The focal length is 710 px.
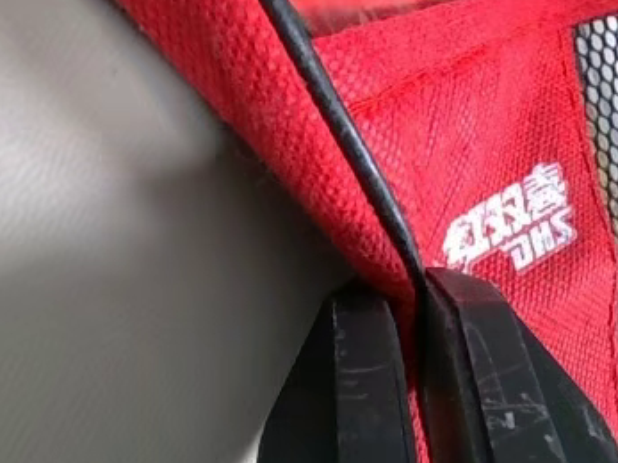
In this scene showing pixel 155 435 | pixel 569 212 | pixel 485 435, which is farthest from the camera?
pixel 569 212

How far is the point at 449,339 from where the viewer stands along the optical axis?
0.075m

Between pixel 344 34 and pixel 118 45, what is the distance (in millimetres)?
32

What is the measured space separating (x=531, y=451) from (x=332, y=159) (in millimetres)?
36

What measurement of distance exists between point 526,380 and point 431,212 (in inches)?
1.73

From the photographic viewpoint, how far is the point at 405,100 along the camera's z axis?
0.347 feet

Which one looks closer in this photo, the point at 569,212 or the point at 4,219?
the point at 4,219

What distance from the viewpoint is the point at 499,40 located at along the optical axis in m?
0.128

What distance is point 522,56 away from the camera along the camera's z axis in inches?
5.18

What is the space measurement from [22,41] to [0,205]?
1.8 cm

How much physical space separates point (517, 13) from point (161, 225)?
8.3 cm

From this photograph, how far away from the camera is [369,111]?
0.332 ft

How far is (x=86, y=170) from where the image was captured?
8.5cm

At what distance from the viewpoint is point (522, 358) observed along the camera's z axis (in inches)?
2.86

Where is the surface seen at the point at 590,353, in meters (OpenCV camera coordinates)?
(0.061, 0.026, 0.150)

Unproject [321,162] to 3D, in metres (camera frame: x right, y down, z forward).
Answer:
(0.001, -0.007, 0.076)

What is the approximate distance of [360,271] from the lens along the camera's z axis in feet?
0.285

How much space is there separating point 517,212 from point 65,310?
83 millimetres

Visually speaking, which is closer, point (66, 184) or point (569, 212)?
point (66, 184)

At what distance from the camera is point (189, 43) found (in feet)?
0.240

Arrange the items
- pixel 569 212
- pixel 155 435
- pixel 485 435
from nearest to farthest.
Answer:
pixel 485 435 → pixel 155 435 → pixel 569 212

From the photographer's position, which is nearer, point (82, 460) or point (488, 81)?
point (82, 460)

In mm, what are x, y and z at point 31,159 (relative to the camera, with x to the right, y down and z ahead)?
(-31, -8, 80)
